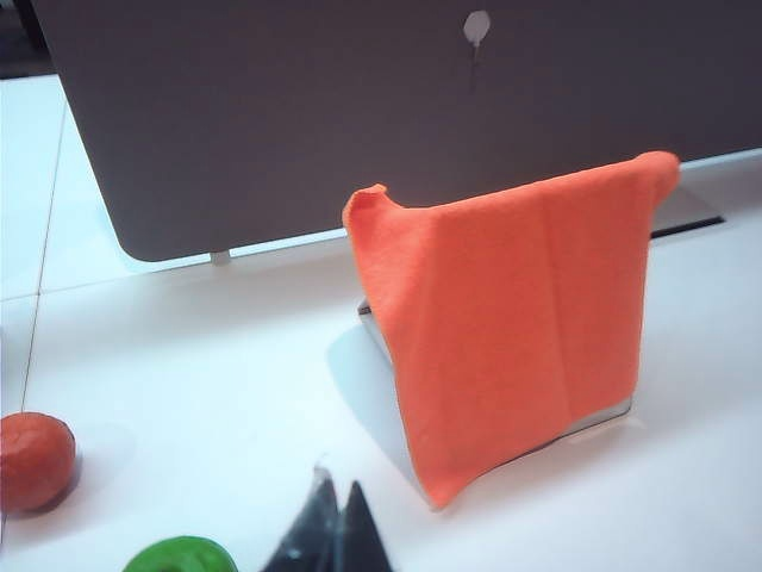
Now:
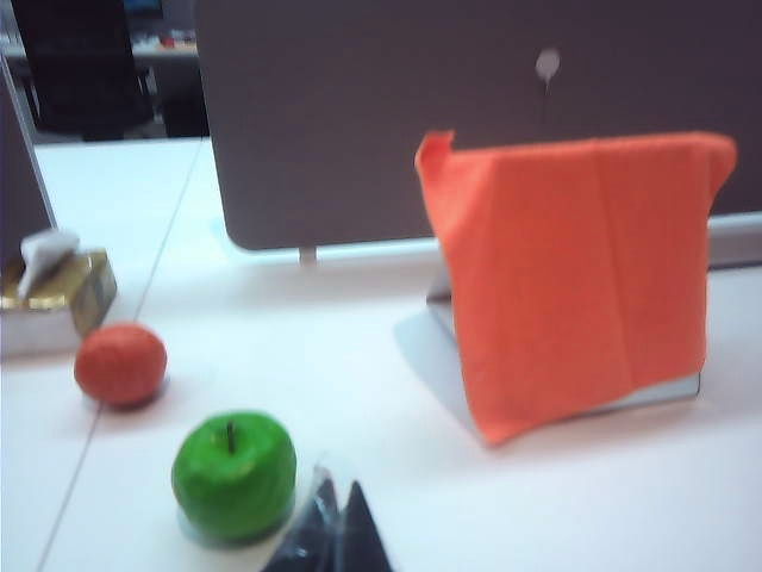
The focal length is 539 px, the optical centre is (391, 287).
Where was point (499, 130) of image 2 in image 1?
[424, 108]
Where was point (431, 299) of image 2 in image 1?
[364, 311]
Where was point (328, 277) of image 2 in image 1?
[245, 279]
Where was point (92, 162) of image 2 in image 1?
out of view
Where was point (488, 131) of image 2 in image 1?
[413, 110]
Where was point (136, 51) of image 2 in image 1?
out of view
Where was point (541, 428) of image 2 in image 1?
[486, 470]
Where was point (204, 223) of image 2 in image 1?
[89, 213]
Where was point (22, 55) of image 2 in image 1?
out of view
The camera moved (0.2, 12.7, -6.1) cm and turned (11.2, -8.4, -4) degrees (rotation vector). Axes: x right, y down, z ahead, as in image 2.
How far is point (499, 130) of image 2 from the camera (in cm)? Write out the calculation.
Same point in image 1: (424, 108)
Lens distortion: small
Without the rotation = (424, 108) rotated by (-11.2, 8.4, 4) degrees = (510, 222)
Disparity in y = 222 - 130 = 92 px
Pixels from centre = 222 - 287 = -65 px
Depth = (focal length * move down - pixels from centre * move ahead) / disparity = (539 * 12.7 - (-65) * (-6.1)) / 92 = (6845.3 - 396.5) / 92 = 6448.8 / 92 = 70.1 cm
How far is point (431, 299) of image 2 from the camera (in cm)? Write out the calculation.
Same point in image 1: (364, 311)
Lens distortion: small
Without the rotation = (364, 311) rotated by (-11.2, 8.4, 4) degrees = (438, 420)
Disparity in y = 420 - 299 = 121 px
Pixels from centre = 420 - 287 = 133 px
Depth = (focal length * move down - pixels from centre * move ahead) / disparity = (539 * 12.7 - 133 * (-6.1)) / 121 = (6845.3 - (-811.3)) / 121 = 7656.6 / 121 = 63.3 cm
